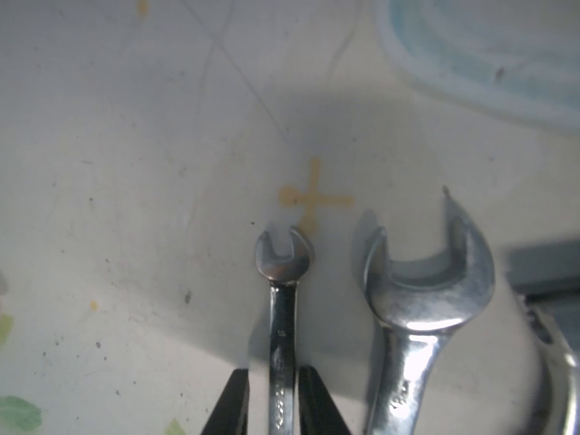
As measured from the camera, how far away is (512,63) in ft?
0.223

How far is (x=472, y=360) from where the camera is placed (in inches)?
3.21

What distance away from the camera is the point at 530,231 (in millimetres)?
73

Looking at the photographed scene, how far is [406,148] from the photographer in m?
0.075

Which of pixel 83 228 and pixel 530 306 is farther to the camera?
pixel 83 228

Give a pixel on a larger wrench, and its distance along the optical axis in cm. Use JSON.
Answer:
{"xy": [418, 302], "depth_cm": 8.0}

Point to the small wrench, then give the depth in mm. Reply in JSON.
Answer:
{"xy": [283, 302], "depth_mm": 87}

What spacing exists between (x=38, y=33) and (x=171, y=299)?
107mm

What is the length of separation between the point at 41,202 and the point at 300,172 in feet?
0.385

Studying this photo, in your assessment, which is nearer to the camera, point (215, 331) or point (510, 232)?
point (510, 232)

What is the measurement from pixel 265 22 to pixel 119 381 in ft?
0.521

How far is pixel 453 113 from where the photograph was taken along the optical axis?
7.2cm

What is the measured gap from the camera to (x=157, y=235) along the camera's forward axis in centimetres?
9.5

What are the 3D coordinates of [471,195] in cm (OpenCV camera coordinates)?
(5.2, -0.6, 7.4)

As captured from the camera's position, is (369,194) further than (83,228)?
No

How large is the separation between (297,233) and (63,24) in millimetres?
111

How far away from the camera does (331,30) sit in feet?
0.240

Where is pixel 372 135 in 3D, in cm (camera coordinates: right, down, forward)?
(2.4, -2.3, 7.6)

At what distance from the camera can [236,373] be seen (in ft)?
0.282
